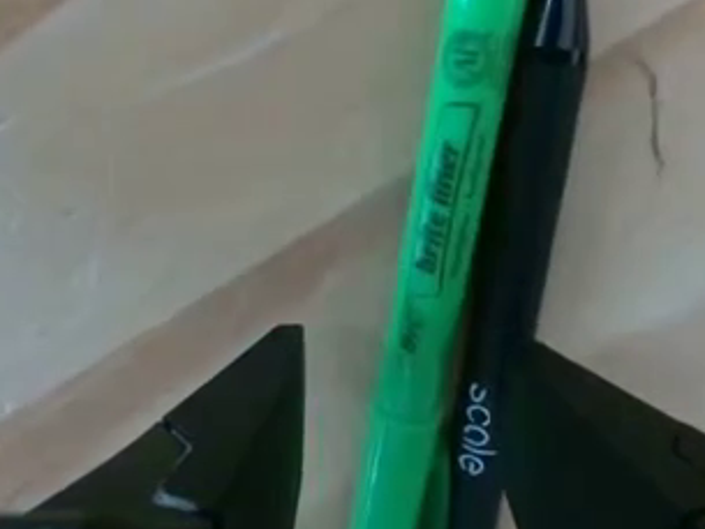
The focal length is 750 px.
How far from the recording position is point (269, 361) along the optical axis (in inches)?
3.59

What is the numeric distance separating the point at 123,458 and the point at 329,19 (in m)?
0.056

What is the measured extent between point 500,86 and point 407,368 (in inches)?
1.66

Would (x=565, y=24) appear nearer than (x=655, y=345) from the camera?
Yes

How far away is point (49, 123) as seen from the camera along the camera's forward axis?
0.309 ft

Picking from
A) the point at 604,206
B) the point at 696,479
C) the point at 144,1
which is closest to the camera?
the point at 696,479

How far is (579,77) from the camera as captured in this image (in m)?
0.096

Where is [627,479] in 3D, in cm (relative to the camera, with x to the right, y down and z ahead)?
(2.4, 1.9, 6.7)

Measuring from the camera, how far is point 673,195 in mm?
109

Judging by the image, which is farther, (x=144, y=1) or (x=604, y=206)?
(x=604, y=206)

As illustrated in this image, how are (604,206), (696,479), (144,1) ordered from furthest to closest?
(604,206), (144,1), (696,479)

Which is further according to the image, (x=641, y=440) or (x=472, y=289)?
(x=472, y=289)

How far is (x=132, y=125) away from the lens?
0.313 ft

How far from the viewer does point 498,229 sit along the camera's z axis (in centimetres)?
10.4

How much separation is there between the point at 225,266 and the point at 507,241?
4.0cm

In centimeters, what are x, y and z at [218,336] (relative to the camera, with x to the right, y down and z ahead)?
(-2.1, 1.1, 11.5)

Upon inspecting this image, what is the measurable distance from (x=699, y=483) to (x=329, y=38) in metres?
0.063

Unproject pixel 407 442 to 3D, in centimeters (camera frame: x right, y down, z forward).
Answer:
(0.8, 2.7, 11.5)

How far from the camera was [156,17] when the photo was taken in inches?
3.47

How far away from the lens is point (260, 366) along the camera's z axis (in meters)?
0.090

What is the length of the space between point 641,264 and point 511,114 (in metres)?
0.035

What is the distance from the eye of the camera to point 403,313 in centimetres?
10.7
